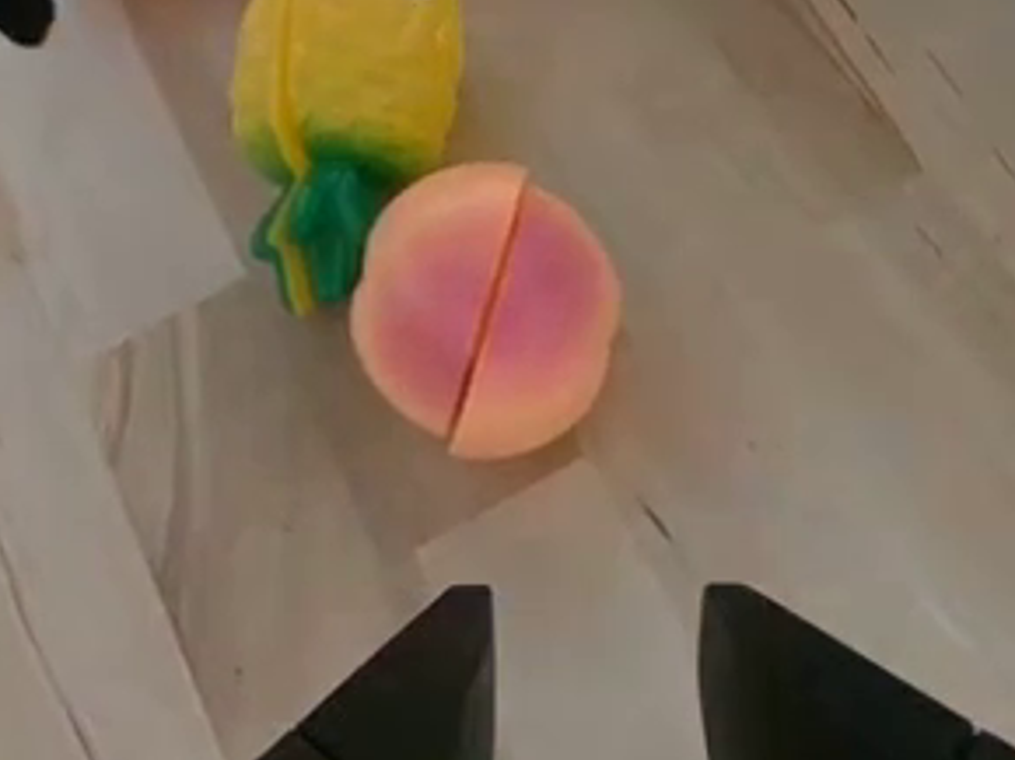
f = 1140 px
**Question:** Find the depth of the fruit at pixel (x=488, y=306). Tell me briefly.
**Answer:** 19.9 cm or so.

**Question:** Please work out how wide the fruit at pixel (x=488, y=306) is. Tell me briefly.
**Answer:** It's about 5.0 cm across.

